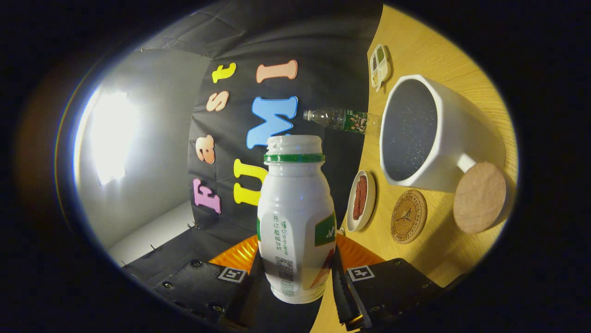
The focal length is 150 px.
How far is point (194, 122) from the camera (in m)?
0.965
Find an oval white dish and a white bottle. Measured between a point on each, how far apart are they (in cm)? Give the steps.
Oval white dish: at (361, 200), depth ~ 33.0 cm
White bottle: at (296, 218), depth ~ 7.7 cm
Gap in the image plane ~ 15.4 cm
Depth gap = 33.0 - 7.7 = 25.3 cm
Total distance = sqrt(gap in the image plane**2 + depth gap**2) = sqrt(15.4**2 + 25.3**2) = 29.6 cm
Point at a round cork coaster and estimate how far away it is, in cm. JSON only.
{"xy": [409, 216], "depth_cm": 13.6}
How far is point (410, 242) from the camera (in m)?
0.118
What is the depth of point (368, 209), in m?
0.270
